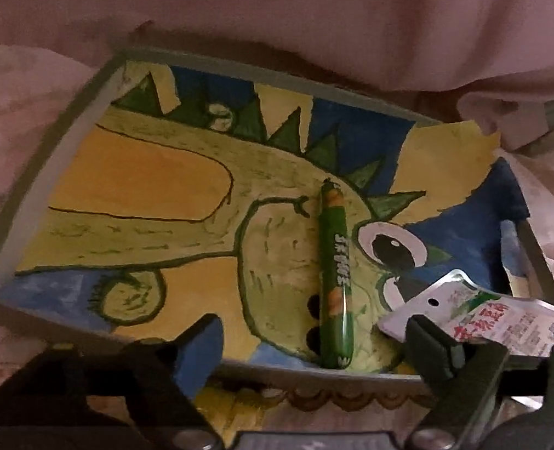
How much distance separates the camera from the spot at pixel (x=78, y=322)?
I'd say 186 mm.
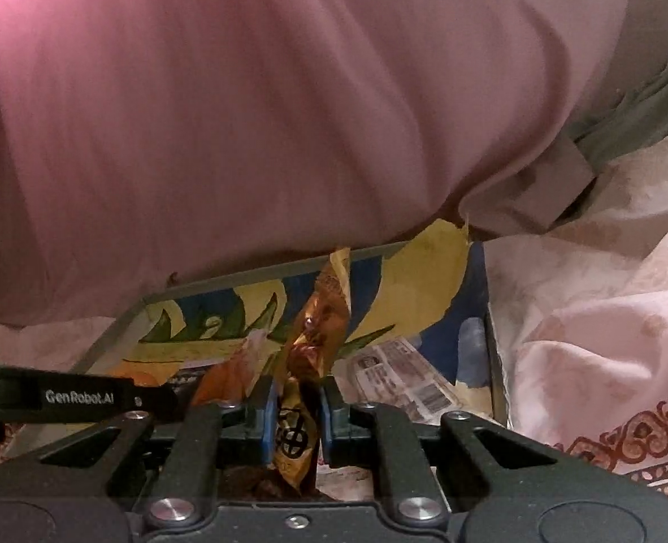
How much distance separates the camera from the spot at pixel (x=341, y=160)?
I'd say 433 mm.
